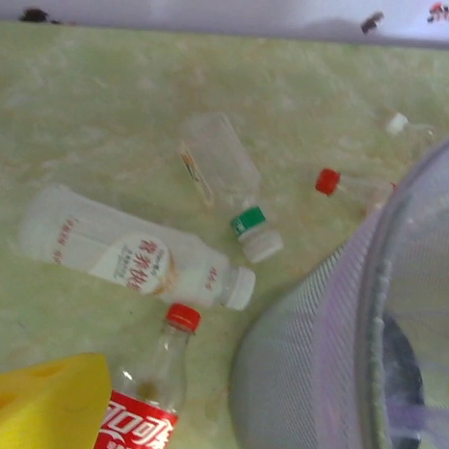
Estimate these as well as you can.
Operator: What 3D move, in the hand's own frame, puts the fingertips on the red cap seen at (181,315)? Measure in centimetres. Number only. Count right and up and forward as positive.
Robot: (-8.7, -15.5, 18.5)
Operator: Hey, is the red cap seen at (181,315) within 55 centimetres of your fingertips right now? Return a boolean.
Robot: True
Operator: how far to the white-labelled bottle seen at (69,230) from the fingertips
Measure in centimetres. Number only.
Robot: 27.7
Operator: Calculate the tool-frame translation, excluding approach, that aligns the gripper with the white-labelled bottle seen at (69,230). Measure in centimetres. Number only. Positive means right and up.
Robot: (-17.5, -7.9)
